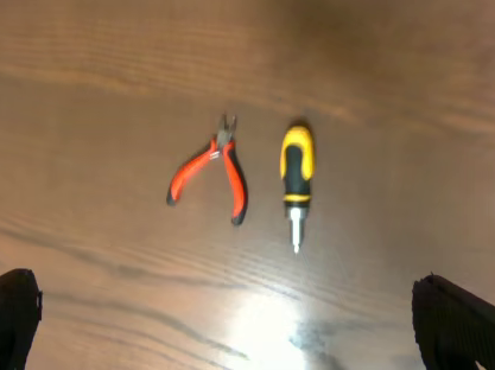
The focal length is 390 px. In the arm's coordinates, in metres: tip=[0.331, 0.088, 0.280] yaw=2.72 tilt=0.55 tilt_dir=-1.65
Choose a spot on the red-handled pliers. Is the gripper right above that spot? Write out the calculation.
Red-handled pliers: at (220, 148)
Spot straight below the gripper: (285, 211)
Gap right in the picture ≈ -0.067 m
Gap up in the picture ≈ 0.061 m
Picture right, in the arm's axes = (cos(yaw), sin(yaw)) = (cos(2.72), sin(2.72)) = (-0.912, 0.409)
Picture up, in the arm's axes = (-sin(yaw), cos(yaw)) = (-0.409, -0.912)
Move = gap right × picture right + gap up × picture up = -0.067 × (-0.912, 0.409) + 0.061 × (-0.409, -0.912) = (0.036, -0.083) m
New position = tip + move = (0.331, 0.088) + (0.036, -0.083) = (0.367, 0.005) m
Length of the move = √(0.036² + (-0.083)²) = 0.090 m
Lined up (within 0.02 m)? 0.090 ≥ 0.02, so no
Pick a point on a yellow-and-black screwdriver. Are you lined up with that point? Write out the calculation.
Yellow-and-black screwdriver: at (297, 155)
Spot straight below the gripper: (285, 211)
Gap right in the picture ≈ 0.011 m
Gap up in the picture ≈ 0.051 m
Picture right, in the arm's axes = (cos(yaw), sin(yaw)) = (cos(2.72), sin(2.72)) = (-0.912, 0.409)
Picture up, in the arm's axes = (-sin(yaw), cos(yaw)) = (-0.409, -0.912)
Move = gap right × picture right + gap up × picture up = 0.011 × (-0.912, 0.409) + 0.051 × (-0.409, -0.912) = (-0.031, -0.042) m
New position = tip + move = (0.331, 0.088) + (-0.031, -0.042) = (0.300, 0.046) m
Length of the move = √((-0.031)² + (-0.042)²) = 0.052 m
Lined up (within 0.02 m)? 0.052 ≥ 0.02, so no
